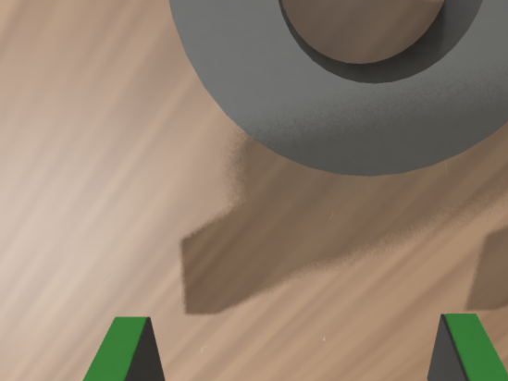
Moving forward 3.9cm along where it's aimed, does the hand stay short of the point at (x=32, y=309)? Answer yes or no. Answer: No.
How far left or right should I steer the arm to line up with the point at (x=179, y=292)? (in centimetres) Roughly is fine. Answer: 3 to the left
Exercise: find the lateral displacement from the fingertips to the point at (x=32, y=309). (in centimetres) Roughly is fine. Answer: 7 to the left
Suppose you drive the end effector forward by 3cm. Would you still come up short of the point at (x=179, y=292)? Answer yes or no. Answer: No.
